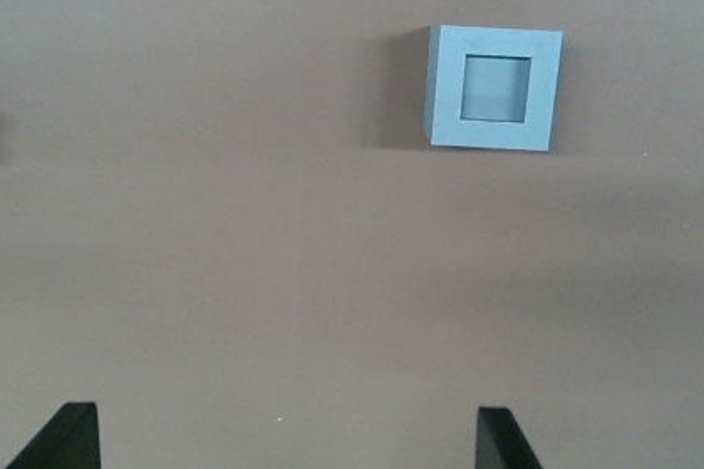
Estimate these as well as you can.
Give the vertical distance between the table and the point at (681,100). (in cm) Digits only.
0.0
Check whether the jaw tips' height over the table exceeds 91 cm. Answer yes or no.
No
